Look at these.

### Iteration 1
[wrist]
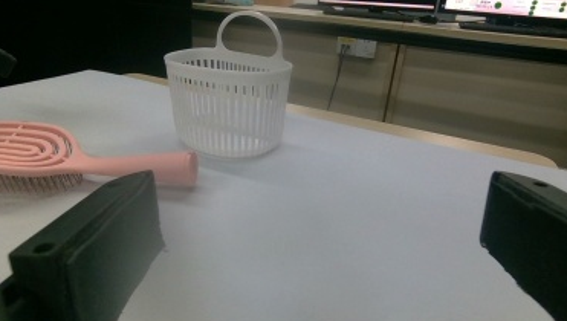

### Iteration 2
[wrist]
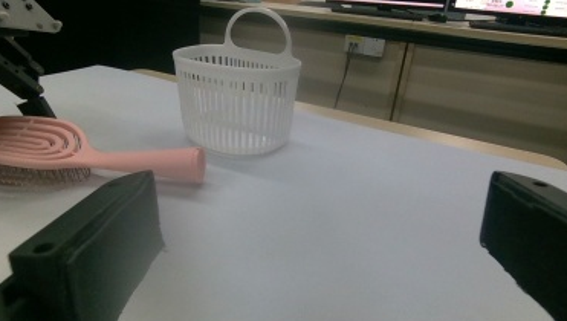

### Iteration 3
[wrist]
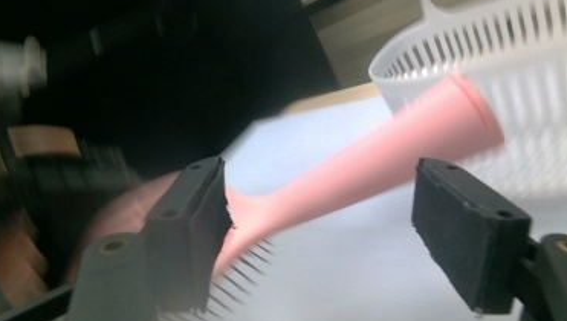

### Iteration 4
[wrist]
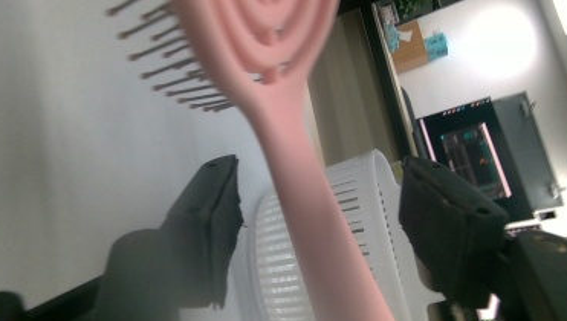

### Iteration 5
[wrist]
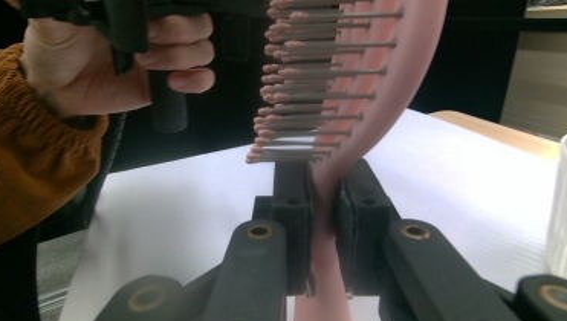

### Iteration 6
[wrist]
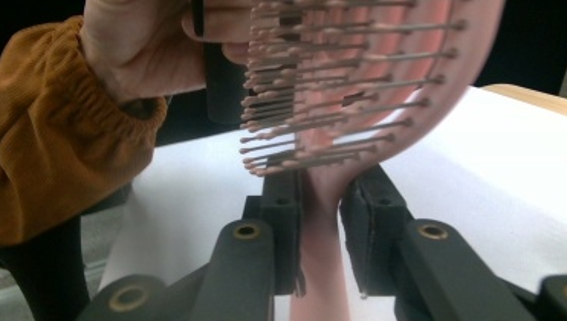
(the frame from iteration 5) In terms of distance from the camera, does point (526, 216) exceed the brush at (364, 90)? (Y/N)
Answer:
Y
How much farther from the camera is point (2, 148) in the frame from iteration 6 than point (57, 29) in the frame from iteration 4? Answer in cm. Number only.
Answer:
7
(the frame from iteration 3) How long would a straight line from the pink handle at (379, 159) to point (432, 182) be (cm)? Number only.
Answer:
4
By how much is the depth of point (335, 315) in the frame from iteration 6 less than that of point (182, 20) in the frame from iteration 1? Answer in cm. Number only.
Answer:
127
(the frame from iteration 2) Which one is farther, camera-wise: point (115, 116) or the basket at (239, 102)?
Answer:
point (115, 116)
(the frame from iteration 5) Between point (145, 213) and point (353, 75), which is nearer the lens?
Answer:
point (353, 75)
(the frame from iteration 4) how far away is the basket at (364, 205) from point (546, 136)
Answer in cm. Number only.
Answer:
410
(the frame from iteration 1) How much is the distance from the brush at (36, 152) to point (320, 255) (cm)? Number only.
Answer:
25
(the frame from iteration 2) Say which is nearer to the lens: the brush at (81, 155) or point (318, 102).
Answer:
brush at (81, 155)
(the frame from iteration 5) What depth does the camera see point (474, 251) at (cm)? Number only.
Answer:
26
